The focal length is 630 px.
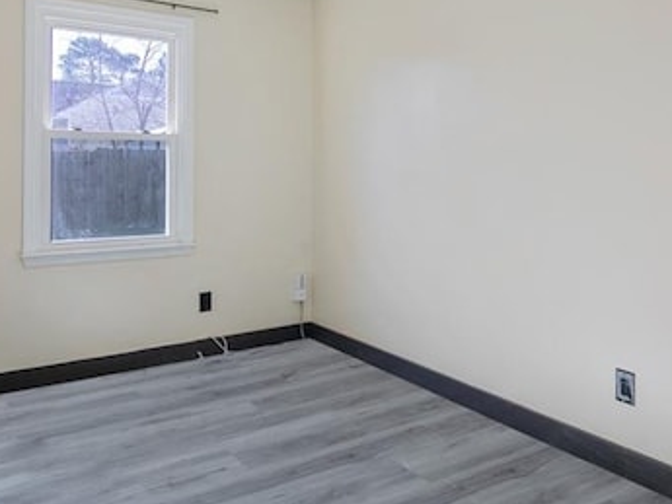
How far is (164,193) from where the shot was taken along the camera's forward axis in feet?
12.8

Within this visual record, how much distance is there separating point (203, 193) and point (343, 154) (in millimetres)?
906

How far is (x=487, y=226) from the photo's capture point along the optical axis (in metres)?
2.95

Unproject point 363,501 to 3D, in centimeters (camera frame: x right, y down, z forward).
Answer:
(10, 87, 229)

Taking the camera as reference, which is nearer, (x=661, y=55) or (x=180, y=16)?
(x=661, y=55)

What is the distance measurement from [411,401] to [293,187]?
1736mm

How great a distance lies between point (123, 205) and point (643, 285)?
9.26ft

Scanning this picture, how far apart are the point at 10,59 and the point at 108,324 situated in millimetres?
1513

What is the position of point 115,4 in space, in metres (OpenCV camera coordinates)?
(-1.23, -1.40, 3.56)

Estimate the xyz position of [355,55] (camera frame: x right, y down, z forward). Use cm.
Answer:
(12, -122, 384)

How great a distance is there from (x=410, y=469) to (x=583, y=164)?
138 centimetres

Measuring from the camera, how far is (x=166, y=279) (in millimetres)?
3916

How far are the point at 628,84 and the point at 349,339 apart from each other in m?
2.36

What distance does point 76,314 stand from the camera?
12.0ft

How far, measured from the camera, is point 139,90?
375cm

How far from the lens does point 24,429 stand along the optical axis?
300 centimetres

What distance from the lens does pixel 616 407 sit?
95.1 inches

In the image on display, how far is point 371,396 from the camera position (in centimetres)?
333

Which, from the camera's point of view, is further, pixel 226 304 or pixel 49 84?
pixel 226 304

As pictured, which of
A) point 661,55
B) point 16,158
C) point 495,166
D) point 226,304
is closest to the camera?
point 661,55

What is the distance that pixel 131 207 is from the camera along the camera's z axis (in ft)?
12.5

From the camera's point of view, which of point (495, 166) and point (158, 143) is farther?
point (158, 143)

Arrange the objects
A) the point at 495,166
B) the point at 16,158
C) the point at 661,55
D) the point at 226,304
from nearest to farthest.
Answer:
the point at 661,55
the point at 495,166
the point at 16,158
the point at 226,304
